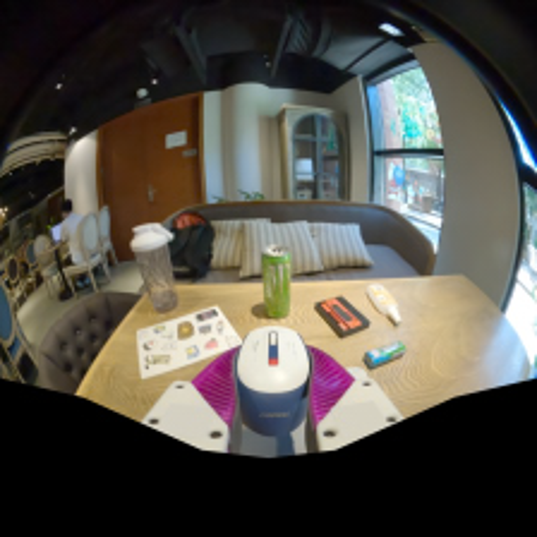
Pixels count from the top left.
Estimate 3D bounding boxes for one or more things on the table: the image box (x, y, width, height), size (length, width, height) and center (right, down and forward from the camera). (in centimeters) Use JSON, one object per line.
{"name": "green blue battery pack", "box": [364, 340, 41, 29], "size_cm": [8.5, 2.8, 2.1], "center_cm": [21.4, 16.1, 31.6]}

